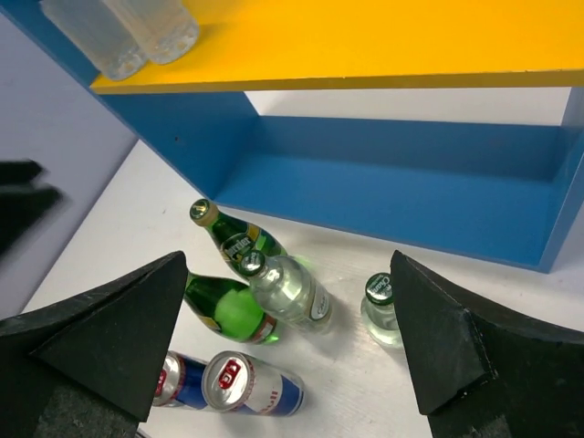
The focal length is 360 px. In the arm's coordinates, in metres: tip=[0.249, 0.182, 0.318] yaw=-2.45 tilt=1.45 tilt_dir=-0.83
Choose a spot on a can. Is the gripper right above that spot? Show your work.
Can: pixel (242, 383)
Where the gripper would land: (409, 375)
Offset right in the picture: about -0.129 m
Offset up in the picture: about -0.018 m
Picture right, in the arm's axes = (cos(yaw), sin(yaw)) = (cos(-2.45), sin(-2.45)) = (-0.770, -0.638)
Picture up, in the arm's axes = (-sin(yaw), cos(yaw)) = (0.638, -0.770)
Move = offset right * picture right + offset up * picture up = -0.129 * (-0.770, -0.638) + (-0.018) * (0.638, -0.770) = (0.088, 0.096) m
Target = tip + move = (0.249, 0.182) + (0.088, 0.096) = (0.337, 0.278) m
Distance to move = sqrt(0.088^2 + 0.096^2) = 0.130 m
Lined up (within 0.02 m)? 0.130 >= 0.02, so no
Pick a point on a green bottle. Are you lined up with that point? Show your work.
Green bottle: pixel (224, 303)
Where the gripper would land: (409, 375)
Offset right in the picture: about -0.170 m
Offset up in the picture: about 0.068 m
Picture right, in the arm's axes = (cos(yaw), sin(yaw)) = (cos(-2.45), sin(-2.45)) = (-0.770, -0.638)
Picture up, in the arm's axes = (-sin(yaw), cos(yaw)) = (0.638, -0.770)
Move = offset right * picture right + offset up * picture up = -0.170 * (-0.770, -0.638) + 0.068 * (0.638, -0.770) = (0.174, 0.056) m
Target = tip + move = (0.249, 0.182) + (0.174, 0.056) = (0.423, 0.238) m
Distance to move = sqrt(0.174^2 + 0.056^2) = 0.183 m
Lined up (within 0.02 m)? 0.183 >= 0.02, so no
